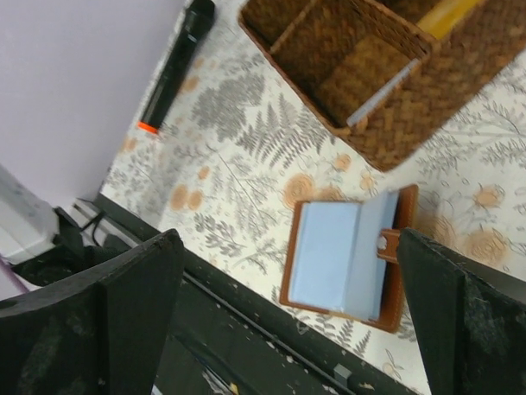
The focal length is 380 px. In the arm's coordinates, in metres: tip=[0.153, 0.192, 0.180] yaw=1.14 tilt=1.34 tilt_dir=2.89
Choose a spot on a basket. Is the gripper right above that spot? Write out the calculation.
Basket: pixel (383, 77)
Going straight down, the gripper lands at: (438, 290)
Gap right in the picture ≈ -0.021 m
Gap up in the picture ≈ 0.208 m
Picture right, in the arm's axes = (cos(yaw), sin(yaw)) = (cos(1.14), sin(1.14)) = (0.418, 0.909)
Picture up, in the arm's axes = (-sin(yaw), cos(yaw)) = (-0.909, 0.418)
Move = gap right · picture right + gap up · picture up = -0.021 · (0.418, 0.909) + 0.208 · (-0.909, 0.418) = (-0.198, 0.068) m
Goal = tip + move = (0.153, 0.192) + (-0.198, 0.068) = (-0.045, 0.260) m
Distance to move = √((-0.198)² + 0.068²) = 0.209 m
Lined up (within 0.02 m)? 0.209 ≥ 0.02, so no
